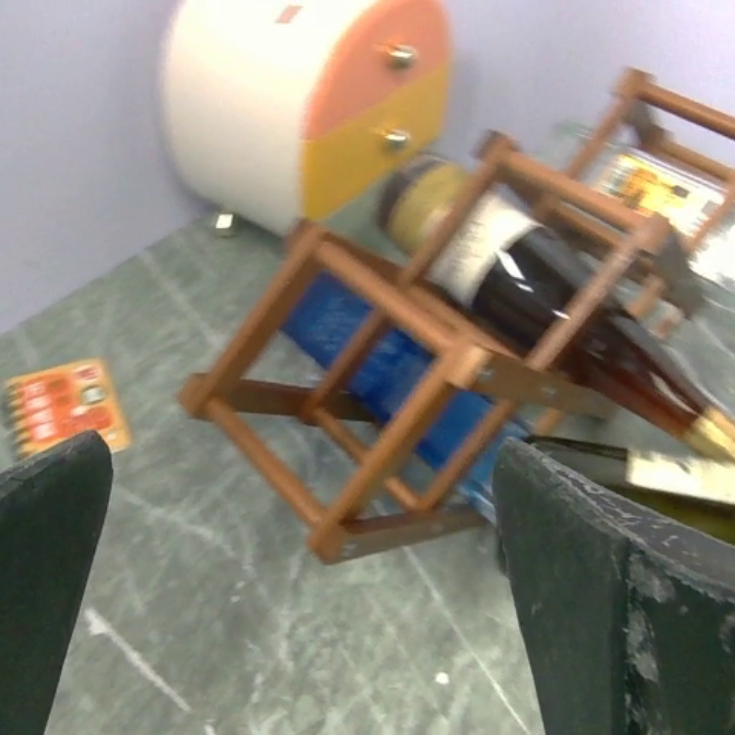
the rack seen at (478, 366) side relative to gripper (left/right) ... right
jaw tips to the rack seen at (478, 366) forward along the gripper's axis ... 4.0in
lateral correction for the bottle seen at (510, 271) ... right
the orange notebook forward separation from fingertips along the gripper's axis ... 9.6in
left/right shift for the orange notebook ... 8.4in to the left
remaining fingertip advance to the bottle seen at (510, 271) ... 9.6in
